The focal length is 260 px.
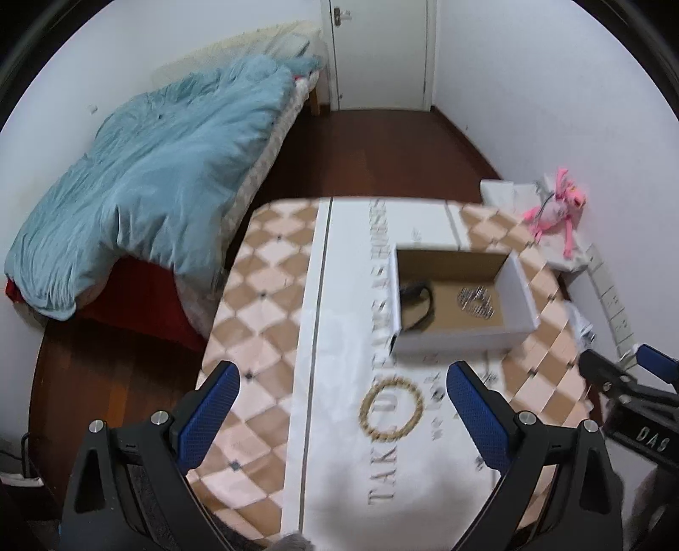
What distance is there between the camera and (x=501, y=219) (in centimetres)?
44.3

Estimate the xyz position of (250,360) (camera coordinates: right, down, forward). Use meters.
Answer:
(-0.119, 0.095, 0.317)

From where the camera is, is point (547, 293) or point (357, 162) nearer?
point (547, 293)

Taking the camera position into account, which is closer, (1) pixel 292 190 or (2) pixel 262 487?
(2) pixel 262 487

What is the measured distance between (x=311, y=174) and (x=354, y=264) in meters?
1.126

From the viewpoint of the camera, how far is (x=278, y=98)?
739 millimetres

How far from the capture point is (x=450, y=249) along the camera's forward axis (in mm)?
316

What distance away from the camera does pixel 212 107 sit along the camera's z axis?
66.2 cm

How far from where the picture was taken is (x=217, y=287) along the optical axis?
450 millimetres

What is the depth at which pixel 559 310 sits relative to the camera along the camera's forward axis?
32.1 cm

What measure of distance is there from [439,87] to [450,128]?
18.06 inches

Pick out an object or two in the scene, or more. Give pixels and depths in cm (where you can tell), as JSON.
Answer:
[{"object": "white cardboard box", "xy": [450, 341], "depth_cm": 27.0}, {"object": "black band", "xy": [416, 297]}, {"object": "blue duvet", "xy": [149, 187], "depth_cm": 33.2}, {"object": "wooden bead bracelet", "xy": [393, 409]}, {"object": "door", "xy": [382, 51]}, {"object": "silver chain", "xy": [478, 301]}]

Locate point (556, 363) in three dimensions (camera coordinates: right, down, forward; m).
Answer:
(0.317, 0.112, 0.275)

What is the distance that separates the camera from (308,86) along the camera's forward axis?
1222mm

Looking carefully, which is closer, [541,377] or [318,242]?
[541,377]

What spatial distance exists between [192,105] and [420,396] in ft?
5.259

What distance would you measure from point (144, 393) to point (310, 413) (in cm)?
82.2

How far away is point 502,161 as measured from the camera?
1.101 metres
